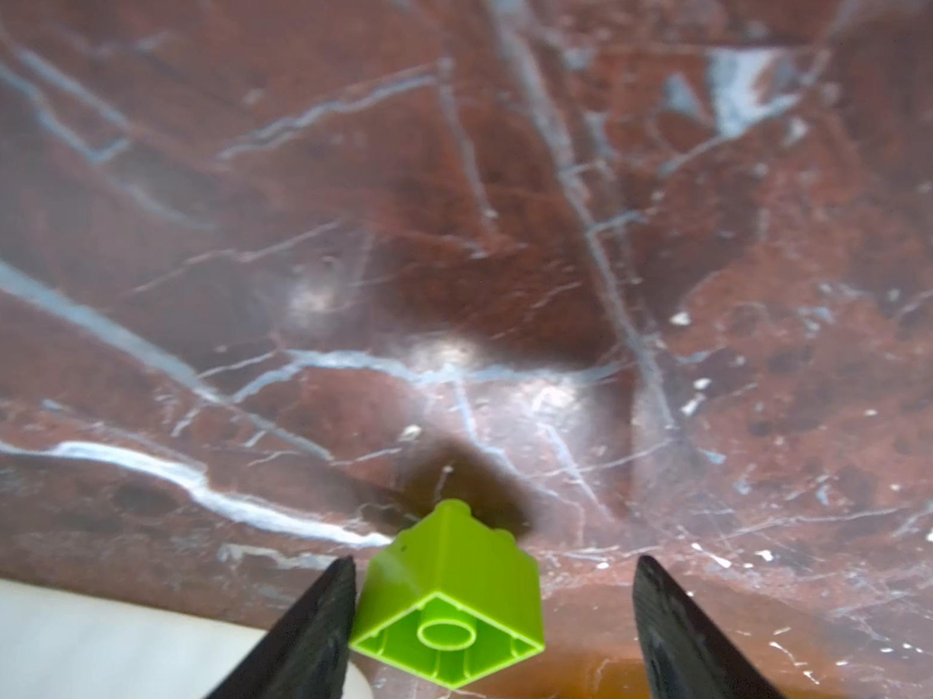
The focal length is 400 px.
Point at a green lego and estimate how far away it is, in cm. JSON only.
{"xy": [449, 613], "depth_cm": 8.6}
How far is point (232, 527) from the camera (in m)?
0.106
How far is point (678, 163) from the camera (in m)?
0.059
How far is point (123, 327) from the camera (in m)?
0.075
